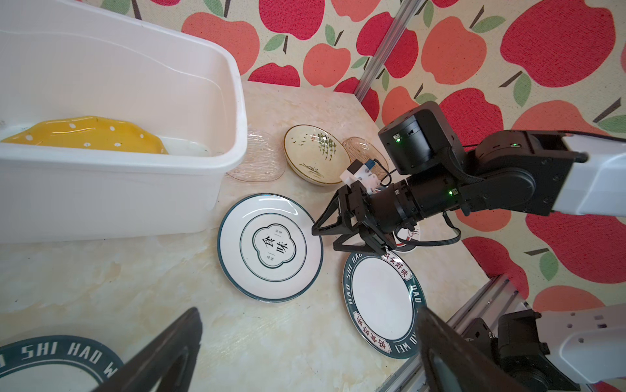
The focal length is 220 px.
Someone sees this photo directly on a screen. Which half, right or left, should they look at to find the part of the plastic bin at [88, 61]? Left
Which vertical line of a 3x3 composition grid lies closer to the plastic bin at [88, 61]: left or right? Left
